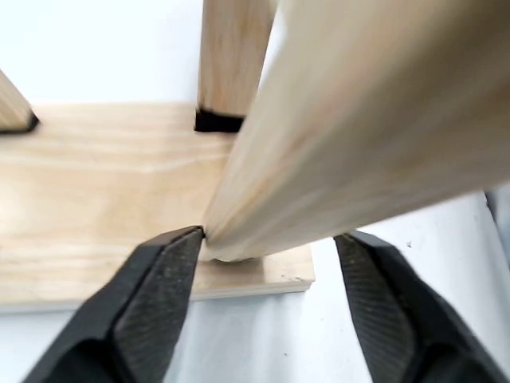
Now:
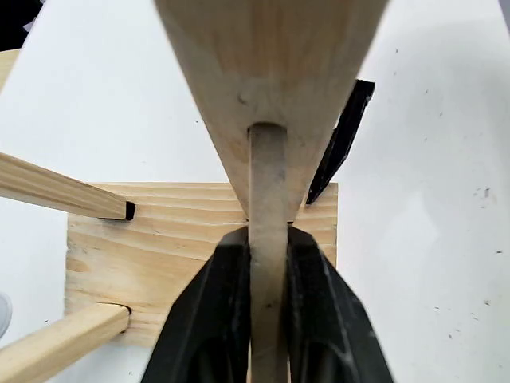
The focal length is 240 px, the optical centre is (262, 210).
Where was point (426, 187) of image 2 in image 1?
hidden
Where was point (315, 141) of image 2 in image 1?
moved
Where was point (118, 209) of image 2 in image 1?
moved
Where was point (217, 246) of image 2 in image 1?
on the gripper
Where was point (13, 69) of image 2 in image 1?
out of view
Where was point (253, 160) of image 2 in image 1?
moved
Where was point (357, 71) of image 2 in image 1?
moved
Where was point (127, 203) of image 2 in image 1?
moved
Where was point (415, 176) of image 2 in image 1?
hidden
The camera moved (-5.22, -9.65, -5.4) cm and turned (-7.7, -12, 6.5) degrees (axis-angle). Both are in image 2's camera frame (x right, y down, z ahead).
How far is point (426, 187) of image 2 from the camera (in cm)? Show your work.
Same point in image 1: hidden, so can't triangulate
Depth ≈ 24.0 cm
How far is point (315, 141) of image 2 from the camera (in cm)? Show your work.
Same point in image 1: it moved, so can't triangulate
Depth ≈ 8.1 cm
